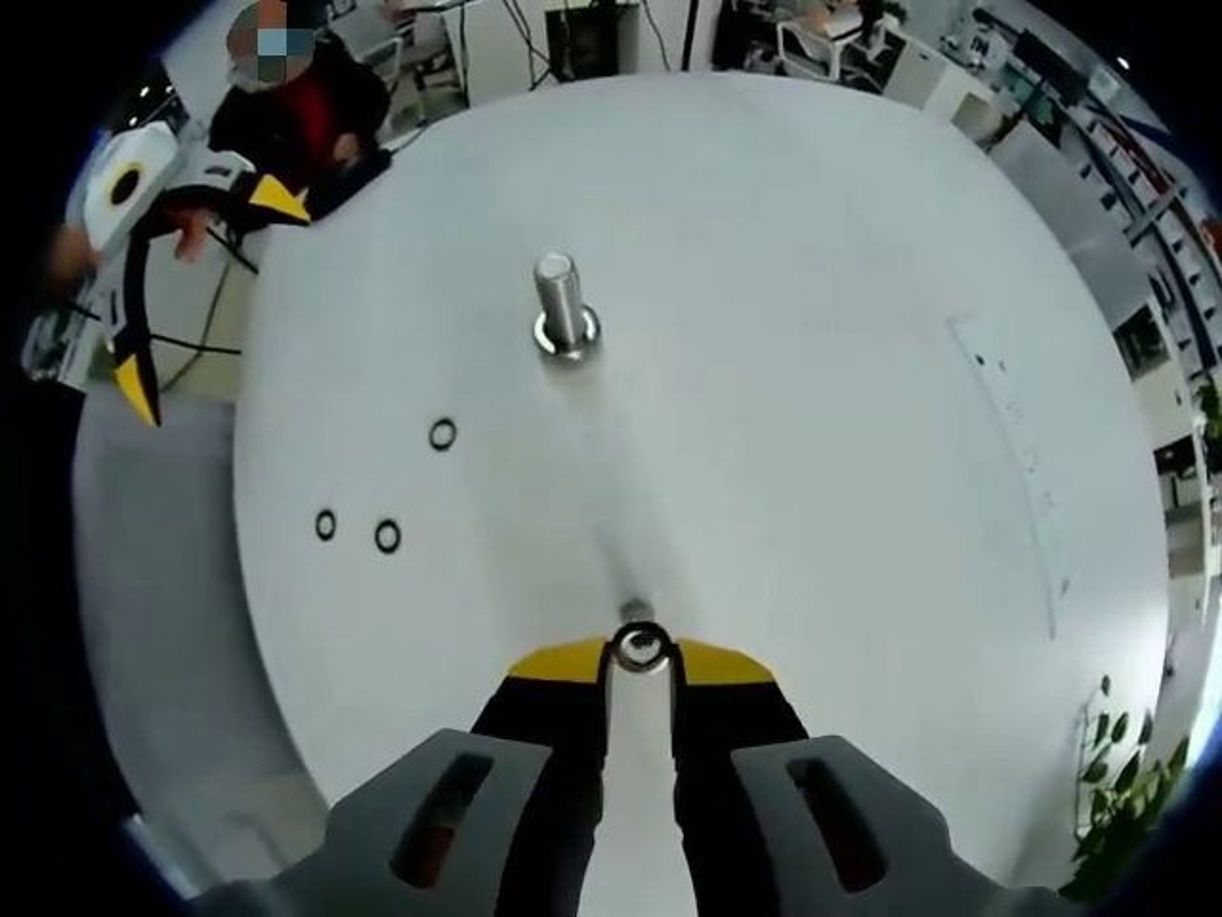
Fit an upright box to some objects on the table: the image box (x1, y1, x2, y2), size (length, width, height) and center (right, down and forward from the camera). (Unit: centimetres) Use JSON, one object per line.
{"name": "silver metal bolt", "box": [535, 252, 601, 363], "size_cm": [3.4, 2.7, 6.7], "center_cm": [-2.3, -6.8, 19.0]}

